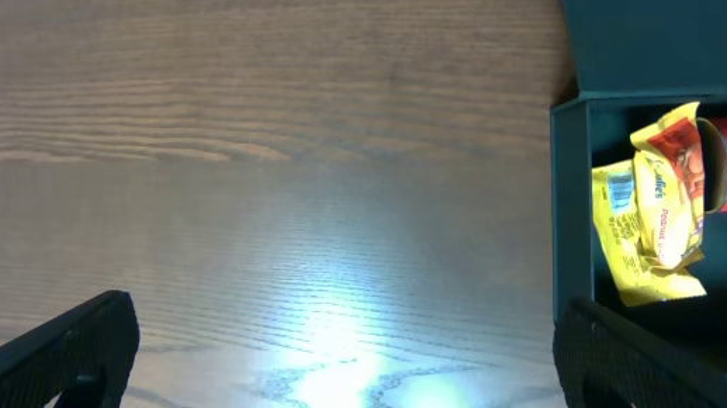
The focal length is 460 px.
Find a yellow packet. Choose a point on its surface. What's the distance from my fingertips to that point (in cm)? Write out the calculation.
Where the fingertips would meet: pixel (336, 317), depth ≈ 9.5 cm
Yellow packet: pixel (668, 163), depth ≈ 30.1 cm
Ahead = object depth - fingertip depth = 30.1 - 9.5 = 20.6 cm
Right of the fingertips ≈ 21.9 cm
Down from the fingertips ≈ -2.8 cm
Total distance = √(ahead² + right² + down²) = √(20.6² + 21.9² + (-2.8)²) = 30.2 cm
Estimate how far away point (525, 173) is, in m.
0.386
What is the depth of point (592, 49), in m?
0.311
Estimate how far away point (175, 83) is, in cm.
44.9
